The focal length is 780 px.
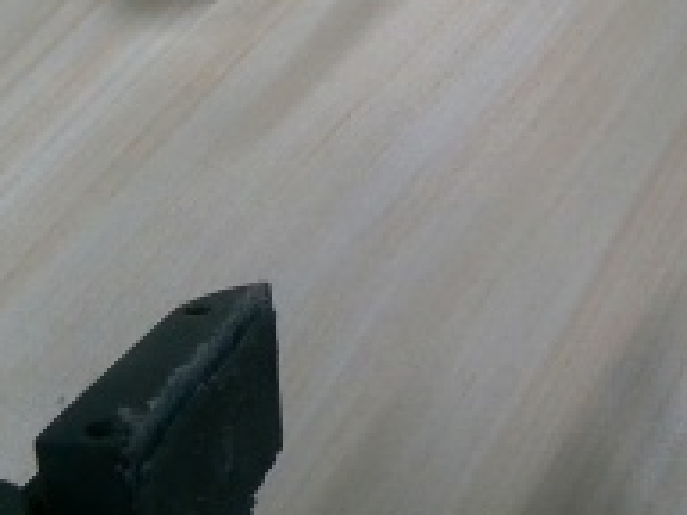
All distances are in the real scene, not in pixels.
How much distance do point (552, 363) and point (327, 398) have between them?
0.040 metres

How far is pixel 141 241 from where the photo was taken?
0.150m

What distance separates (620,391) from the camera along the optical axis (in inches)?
5.21

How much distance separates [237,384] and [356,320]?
5.5cm

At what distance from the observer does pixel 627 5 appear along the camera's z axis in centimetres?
16.9

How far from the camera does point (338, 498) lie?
0.421 feet

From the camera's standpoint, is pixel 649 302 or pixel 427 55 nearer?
pixel 649 302

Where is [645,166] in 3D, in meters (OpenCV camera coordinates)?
(0.062, -0.019, 0.151)

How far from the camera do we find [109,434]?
0.231ft

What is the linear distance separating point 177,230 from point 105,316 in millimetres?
20

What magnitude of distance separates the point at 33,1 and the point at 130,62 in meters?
0.025

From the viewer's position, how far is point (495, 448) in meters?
0.130

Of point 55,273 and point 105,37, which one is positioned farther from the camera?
point 105,37

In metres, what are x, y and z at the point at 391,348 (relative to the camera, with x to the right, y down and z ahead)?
(0.009, 0.016, 0.138)

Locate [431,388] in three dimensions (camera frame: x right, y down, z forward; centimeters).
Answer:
(1.6, 2.3, 13.5)

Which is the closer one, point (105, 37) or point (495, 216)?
point (495, 216)

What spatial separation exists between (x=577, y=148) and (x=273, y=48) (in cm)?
6.6

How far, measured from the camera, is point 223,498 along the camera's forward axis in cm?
8.5

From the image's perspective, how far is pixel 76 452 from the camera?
69 millimetres

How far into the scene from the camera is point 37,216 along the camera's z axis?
0.501 feet

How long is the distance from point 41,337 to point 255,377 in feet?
0.209
